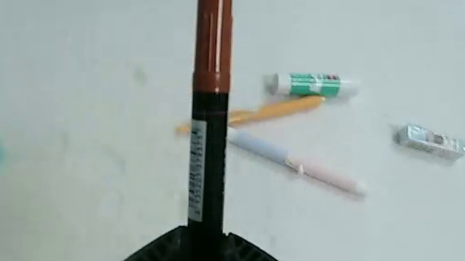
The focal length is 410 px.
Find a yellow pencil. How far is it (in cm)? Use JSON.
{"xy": [265, 114], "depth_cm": 37.7}
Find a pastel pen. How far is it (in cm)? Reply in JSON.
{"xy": [296, 163], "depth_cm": 36.4}
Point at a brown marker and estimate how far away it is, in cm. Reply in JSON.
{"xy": [210, 93], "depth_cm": 10.9}
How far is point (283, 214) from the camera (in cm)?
35.1
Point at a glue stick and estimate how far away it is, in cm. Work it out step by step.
Location: (311, 84)
Edges: (264, 83), (356, 87)
Size in pixels = sqrt((356 - 264)^2 + (87 - 83)^2) = 92 px
Real size ≈ 8.7 cm
Distance from the camera = focal length * real size / size in pixels = 410 * 8.7 / 92 = 38.8 cm
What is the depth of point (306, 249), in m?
0.343
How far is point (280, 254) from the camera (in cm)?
33.8
